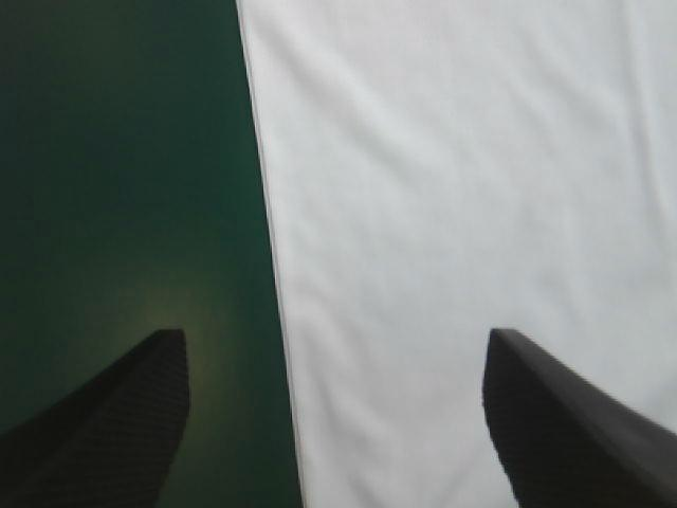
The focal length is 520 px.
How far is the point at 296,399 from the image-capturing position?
0.234 m

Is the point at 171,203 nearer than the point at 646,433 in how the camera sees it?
No

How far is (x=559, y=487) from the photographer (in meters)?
0.086

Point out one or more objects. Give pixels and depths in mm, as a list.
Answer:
- bare cover [117, 159]: 242 mm

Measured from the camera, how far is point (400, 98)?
0.245m

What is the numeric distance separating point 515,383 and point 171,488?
19.1 centimetres

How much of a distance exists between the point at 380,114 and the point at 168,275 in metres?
0.122

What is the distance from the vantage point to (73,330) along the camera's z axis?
23.6 cm

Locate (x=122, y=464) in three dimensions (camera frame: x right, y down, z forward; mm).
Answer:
(-35, 39, 88)

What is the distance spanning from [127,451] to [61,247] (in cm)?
17.5

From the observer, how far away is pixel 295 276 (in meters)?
0.242

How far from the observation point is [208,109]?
0.241m

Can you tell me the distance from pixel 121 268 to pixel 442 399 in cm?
15.7

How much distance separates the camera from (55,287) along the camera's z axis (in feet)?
0.779

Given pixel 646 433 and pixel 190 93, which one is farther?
pixel 190 93

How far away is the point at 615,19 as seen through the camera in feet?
0.831

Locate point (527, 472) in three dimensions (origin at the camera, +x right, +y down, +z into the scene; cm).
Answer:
(3.6, 4.5, 9.8)
